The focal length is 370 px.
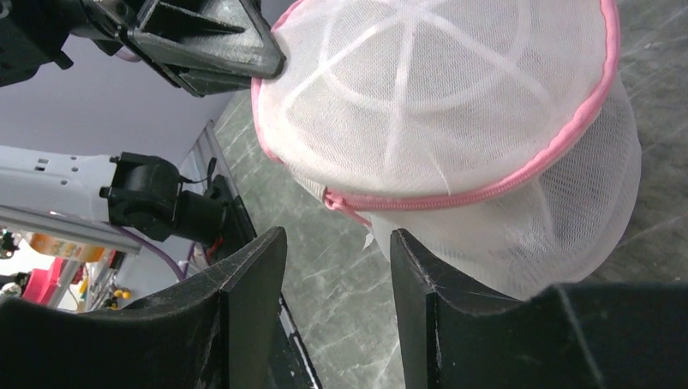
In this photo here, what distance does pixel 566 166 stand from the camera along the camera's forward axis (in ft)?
0.493

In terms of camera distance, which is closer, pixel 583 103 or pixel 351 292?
pixel 583 103

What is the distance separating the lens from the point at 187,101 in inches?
27.78

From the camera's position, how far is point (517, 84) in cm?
13.2

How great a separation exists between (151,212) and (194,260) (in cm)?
13.9

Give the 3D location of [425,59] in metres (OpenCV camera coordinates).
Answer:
(0.031, -0.052, 0.141)

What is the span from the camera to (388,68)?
145 millimetres

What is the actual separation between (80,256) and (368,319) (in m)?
0.953

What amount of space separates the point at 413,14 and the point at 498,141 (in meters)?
0.062

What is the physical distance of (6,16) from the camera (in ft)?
0.773

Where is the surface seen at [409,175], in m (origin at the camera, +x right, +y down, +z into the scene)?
(0.024, -0.007, 0.134)

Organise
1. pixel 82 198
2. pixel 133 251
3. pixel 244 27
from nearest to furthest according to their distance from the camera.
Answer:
pixel 244 27 < pixel 82 198 < pixel 133 251

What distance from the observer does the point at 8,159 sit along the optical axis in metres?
0.384

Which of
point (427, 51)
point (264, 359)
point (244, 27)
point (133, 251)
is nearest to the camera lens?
point (264, 359)

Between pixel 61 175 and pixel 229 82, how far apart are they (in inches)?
12.05

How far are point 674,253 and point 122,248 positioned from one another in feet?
2.810

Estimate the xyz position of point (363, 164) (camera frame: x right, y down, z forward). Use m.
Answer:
(0.008, -0.012, 0.141)

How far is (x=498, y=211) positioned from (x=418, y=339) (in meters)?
0.084

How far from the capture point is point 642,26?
220mm

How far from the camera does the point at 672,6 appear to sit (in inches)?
8.36

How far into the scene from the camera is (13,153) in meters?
0.391

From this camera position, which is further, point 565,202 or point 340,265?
point 340,265

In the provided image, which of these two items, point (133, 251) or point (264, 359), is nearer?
point (264, 359)
